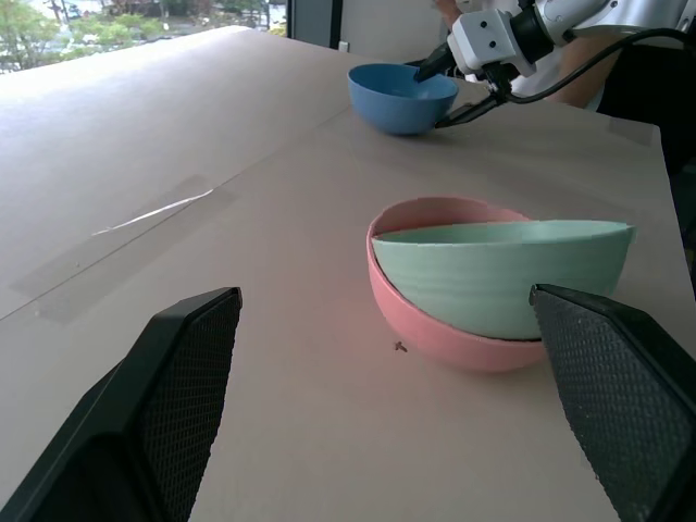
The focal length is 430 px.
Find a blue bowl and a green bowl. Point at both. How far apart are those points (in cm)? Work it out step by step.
Blue bowl: at (402, 106), depth ≈ 48.5 cm
Green bowl: at (470, 276), depth ≈ 19.8 cm
Gap across the image ≈ 18.4 cm
Depth gap = 48.5 - 19.8 = 28.7 cm
Straight-line distance = √(gap across the image² + depth gap²) = √(18.4² + 28.7²) = 34.1 cm
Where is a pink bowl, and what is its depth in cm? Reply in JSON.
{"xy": [460, 348], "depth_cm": 22.0}
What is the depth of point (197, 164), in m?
0.419
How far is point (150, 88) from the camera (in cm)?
56.6
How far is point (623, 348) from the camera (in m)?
0.069
